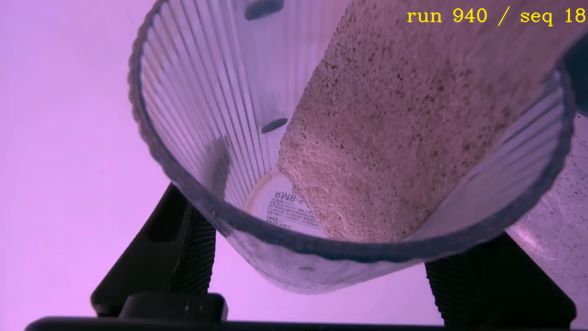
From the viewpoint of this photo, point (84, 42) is 30.8 centimeters away.
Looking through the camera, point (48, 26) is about 30.2 centimeters away.
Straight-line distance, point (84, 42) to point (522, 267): 39.1 centimeters.
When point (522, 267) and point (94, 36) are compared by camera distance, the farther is point (94, 36).
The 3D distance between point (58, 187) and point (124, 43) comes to 20.7 centimeters.
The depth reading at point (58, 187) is 37.3 centimeters.
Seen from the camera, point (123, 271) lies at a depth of 7.0 centimeters.
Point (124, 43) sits 31.1 centimeters from the camera.
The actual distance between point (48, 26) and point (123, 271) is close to 35.3 centimeters.
